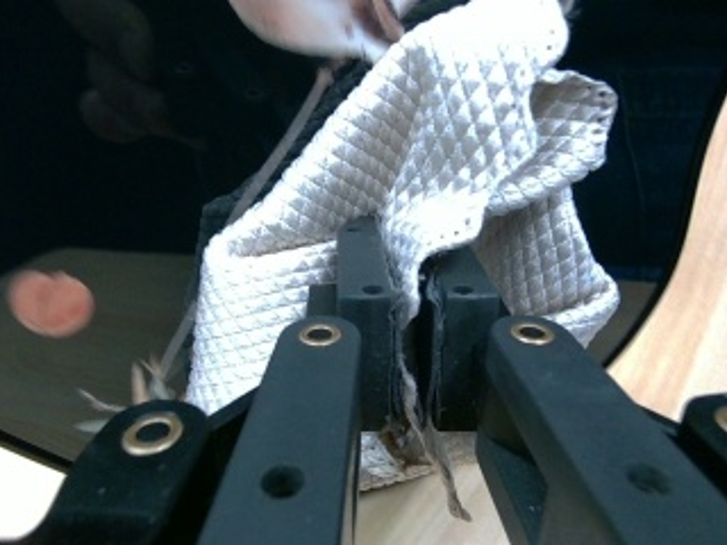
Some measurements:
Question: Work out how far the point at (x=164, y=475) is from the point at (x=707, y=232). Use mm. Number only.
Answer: 277

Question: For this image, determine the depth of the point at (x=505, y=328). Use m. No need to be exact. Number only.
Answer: 0.08

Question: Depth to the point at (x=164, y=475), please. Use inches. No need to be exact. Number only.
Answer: 2

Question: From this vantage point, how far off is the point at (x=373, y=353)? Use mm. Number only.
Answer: 80

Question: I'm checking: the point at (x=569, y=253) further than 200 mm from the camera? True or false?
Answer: false

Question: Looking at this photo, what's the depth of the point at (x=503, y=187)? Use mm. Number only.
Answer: 92

